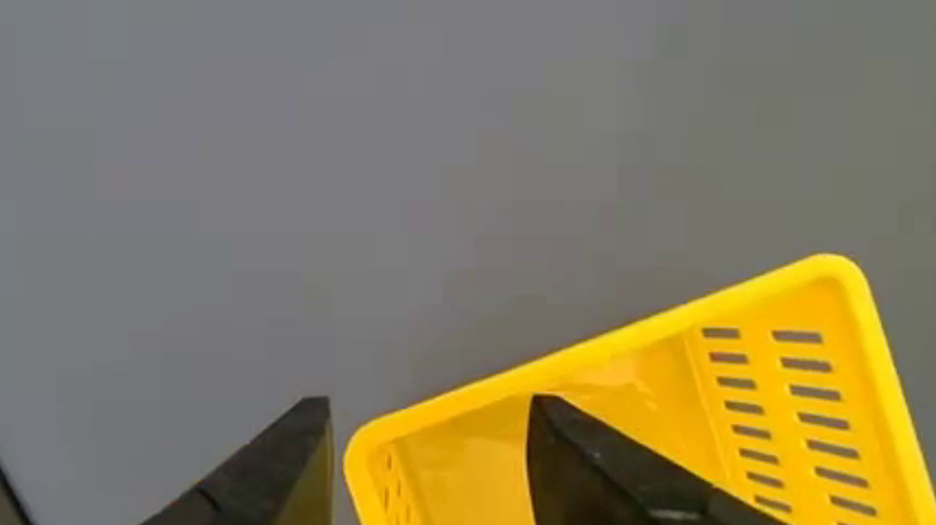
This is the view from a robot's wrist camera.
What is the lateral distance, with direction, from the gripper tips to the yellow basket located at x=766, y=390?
89mm right
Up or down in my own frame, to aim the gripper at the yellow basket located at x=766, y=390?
down
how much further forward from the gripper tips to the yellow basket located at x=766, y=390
~63mm
